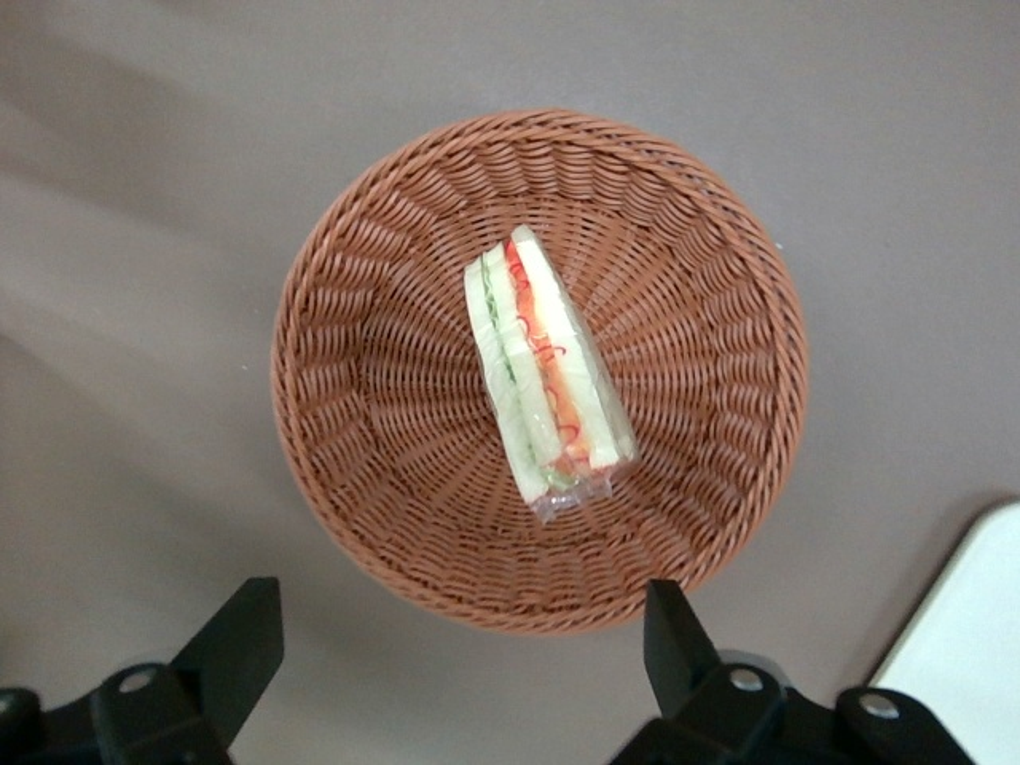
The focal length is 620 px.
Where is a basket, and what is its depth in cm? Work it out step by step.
Pixel: (674, 274)
Endpoints: (273, 372), (805, 372)
Apparent size = 805 − 273 = 532 px
Physical size ≈ 28.8 cm
Distance = focal length × physical size / apparent size = 620 × 28.8 / 532 = 33.6 cm
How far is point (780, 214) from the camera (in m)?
0.359
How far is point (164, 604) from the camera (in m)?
0.448
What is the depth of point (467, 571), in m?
0.387
